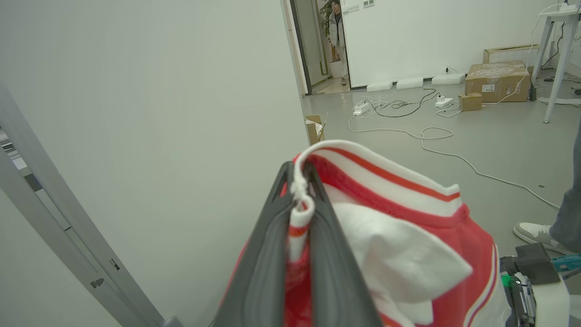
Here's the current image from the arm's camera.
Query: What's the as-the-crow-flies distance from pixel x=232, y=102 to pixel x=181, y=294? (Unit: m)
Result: 0.643 metres
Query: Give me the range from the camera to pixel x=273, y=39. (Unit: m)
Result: 0.974 metres
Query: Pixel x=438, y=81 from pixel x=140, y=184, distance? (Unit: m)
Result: 3.584 metres
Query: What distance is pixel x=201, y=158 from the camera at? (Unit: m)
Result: 0.700 metres
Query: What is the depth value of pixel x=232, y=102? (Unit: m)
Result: 0.794 metres
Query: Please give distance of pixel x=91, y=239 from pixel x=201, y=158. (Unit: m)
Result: 0.333 metres
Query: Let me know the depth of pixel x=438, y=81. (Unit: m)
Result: 2.968 metres
